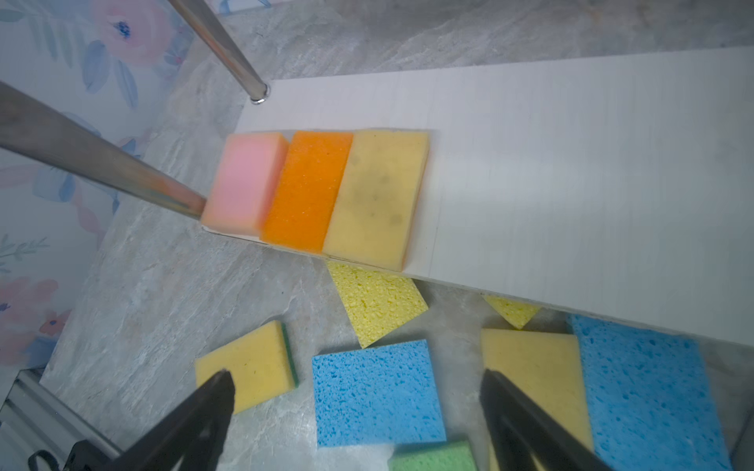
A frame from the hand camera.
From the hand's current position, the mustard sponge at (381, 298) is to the right.
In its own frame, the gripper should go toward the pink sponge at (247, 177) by 11.8 cm left and 1.7 cm up.
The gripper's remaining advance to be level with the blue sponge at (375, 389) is 10.1 cm.
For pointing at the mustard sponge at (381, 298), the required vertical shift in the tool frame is down.
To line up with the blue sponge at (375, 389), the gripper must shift right.
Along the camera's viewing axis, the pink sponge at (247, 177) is 27.0 cm out.
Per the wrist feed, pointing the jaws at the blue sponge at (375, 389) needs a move down.
